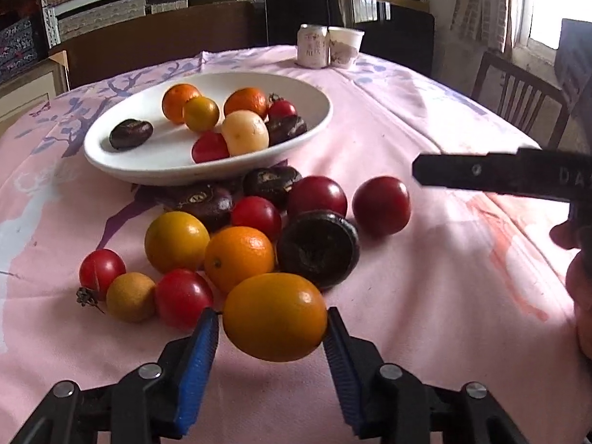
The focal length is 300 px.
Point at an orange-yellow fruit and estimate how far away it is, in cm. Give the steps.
Pixel: (276, 316)
Edges: (223, 315), (326, 318)
Span in pixels = sqrt((326 - 223)^2 + (318 - 315)^2) = 103 px
Physical span ≈ 3.8 cm
Depth = focal length * physical span / span in pixels = 300 * 3.8 / 103 = 11.1 cm
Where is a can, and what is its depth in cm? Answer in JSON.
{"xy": [312, 46], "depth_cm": 48.6}
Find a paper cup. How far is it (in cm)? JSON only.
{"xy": [345, 48], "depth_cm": 49.0}
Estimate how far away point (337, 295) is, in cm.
16.0
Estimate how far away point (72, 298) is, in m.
0.156
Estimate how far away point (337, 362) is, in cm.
9.3
